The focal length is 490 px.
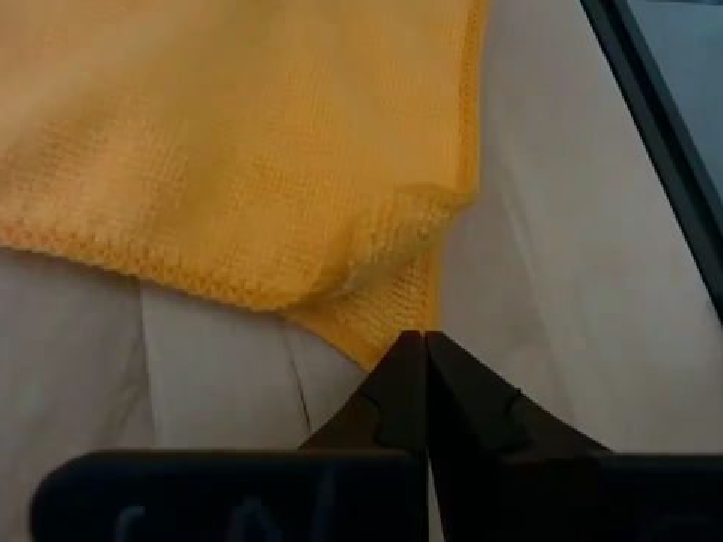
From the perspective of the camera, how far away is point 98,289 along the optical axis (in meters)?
0.105

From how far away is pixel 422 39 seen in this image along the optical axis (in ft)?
0.465

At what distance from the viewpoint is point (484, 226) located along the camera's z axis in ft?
0.417

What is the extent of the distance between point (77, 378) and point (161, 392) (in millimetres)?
16

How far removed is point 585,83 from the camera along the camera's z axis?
0.502 ft

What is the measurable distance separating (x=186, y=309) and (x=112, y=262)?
17mm

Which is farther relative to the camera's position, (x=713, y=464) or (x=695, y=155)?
(x=695, y=155)

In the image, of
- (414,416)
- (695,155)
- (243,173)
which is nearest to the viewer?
(414,416)

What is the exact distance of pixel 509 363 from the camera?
115 millimetres

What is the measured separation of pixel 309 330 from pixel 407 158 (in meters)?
0.051

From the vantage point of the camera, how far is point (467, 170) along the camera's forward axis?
128 millimetres

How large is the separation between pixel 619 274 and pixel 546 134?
0.152 feet

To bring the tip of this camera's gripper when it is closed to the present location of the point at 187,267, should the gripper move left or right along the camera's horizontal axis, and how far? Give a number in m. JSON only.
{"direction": "left", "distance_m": 0.053}

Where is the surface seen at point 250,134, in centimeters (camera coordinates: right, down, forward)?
(-2.7, -3.3, 12.1)

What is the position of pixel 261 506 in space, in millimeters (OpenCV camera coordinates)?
(-7, 17, 35)

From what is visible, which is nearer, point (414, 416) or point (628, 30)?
point (414, 416)

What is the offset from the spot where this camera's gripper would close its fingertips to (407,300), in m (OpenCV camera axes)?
(-0.005, -0.013, 0.005)

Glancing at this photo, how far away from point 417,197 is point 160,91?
66 mm

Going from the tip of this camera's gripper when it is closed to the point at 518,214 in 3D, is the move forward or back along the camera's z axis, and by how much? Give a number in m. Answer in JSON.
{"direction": "forward", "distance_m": 0.022}

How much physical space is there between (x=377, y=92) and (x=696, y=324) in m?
0.109

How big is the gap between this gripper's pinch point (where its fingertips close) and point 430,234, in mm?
30

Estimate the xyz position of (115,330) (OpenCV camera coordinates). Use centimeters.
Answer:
(-5.0, 1.2, 10.2)

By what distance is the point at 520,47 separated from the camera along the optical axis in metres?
0.153

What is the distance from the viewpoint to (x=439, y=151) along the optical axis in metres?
0.130

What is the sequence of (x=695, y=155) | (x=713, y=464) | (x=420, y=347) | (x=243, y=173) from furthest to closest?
1. (x=695, y=155)
2. (x=243, y=173)
3. (x=420, y=347)
4. (x=713, y=464)

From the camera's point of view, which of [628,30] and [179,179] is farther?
[628,30]

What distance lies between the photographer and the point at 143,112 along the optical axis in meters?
0.115
